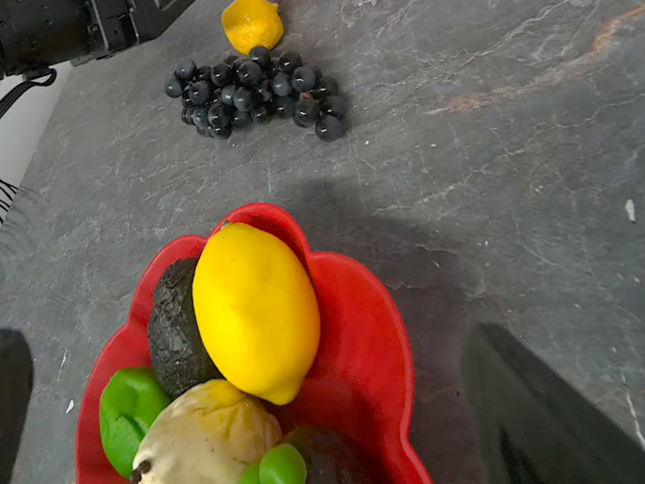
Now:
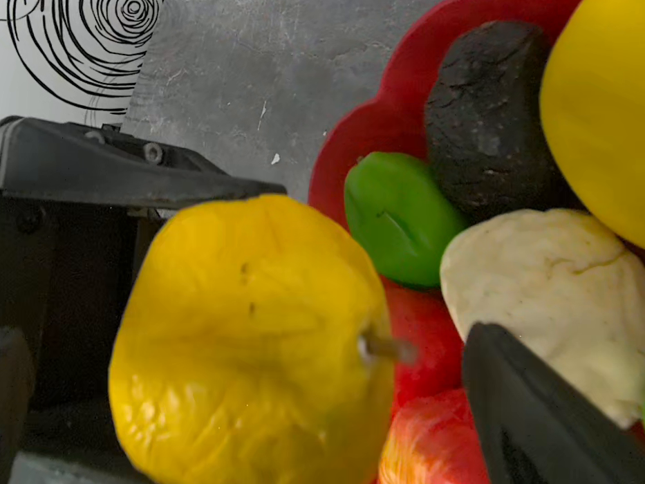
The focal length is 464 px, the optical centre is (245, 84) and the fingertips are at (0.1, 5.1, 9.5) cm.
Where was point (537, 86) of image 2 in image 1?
[191, 297]
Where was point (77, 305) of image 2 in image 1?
out of view
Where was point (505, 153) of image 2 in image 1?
[182, 347]
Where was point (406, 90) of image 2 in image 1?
[143, 316]
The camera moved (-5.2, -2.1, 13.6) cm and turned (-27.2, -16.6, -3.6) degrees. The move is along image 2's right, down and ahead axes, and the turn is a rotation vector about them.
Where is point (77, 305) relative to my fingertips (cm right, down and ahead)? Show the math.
Same point in image 1: out of view, so can't triangulate
Estimated depth ~ 14.6 cm
Right of the camera ~ -5.3 cm
Down from the camera ~ 6.5 cm
Offset = (right, down, depth) - fingertips = (-5.3, 6.5, 14.6) - (0.1, 5.1, 9.5) = (-5.4, 1.4, 5.1) cm
Between the fingers? no
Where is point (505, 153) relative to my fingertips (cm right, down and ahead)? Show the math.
Same point in image 1: (182, 347)
Lens distortion: small
Without the rotation = (182, 347) rotated by (27.2, 16.6, 3.6) degrees = (311, 102)
Parallax in x = 311 - 505 = -194 px
Pixels from centre = 311 - 245 = 66 px
Depth = (focal length * move right - pixels from centre * move ahead) / parallax = (464 * (-5.2) - 66 * 13.6) / (-194) = (-2412.8 - 897.6) / (-194) = -3310.4 / (-194) = 17.1 cm
Right of the camera = (x - centre x) * depth / focal length = (505 - 245) * 17.1 / 464 = 9.6 cm
Down from the camera = (y - centre y) * depth / focal length = (153 - 84) * 17.1 / 464 = 2.5 cm
Offset = (right, down, depth) - fingertips = (9.6, 2.5, 17.1) - (0.1, 5.1, 9.5) = (9.5, -2.6, 7.6) cm
Between the fingers? no
